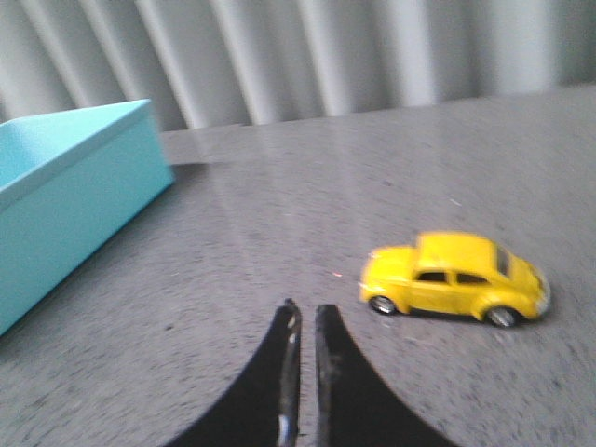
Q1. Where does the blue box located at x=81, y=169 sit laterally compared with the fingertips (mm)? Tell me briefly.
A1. Should be 205 millimetres left.

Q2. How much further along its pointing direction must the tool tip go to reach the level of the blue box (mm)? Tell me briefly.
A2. Estimated 328 millimetres.

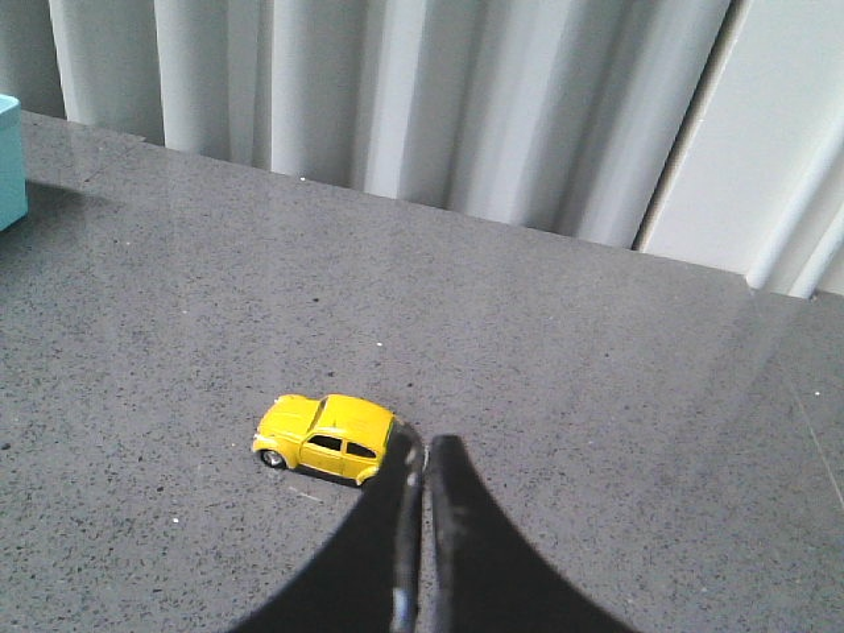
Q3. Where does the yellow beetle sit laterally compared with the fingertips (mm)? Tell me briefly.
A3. Should be 52 millimetres left.

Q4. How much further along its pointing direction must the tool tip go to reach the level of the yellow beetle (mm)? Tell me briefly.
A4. Estimated 239 millimetres.

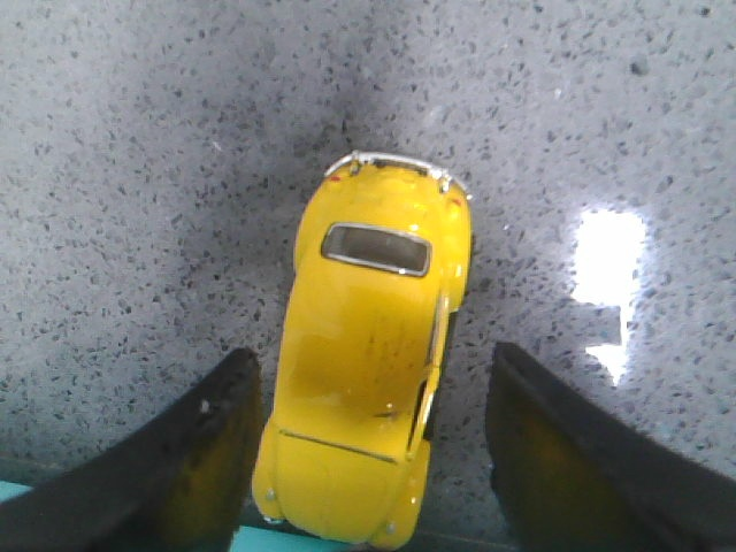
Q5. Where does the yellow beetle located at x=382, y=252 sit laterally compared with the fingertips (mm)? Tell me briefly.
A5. Should be 4 millimetres right.

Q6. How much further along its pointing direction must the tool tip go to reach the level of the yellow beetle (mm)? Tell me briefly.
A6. Estimated 28 millimetres.

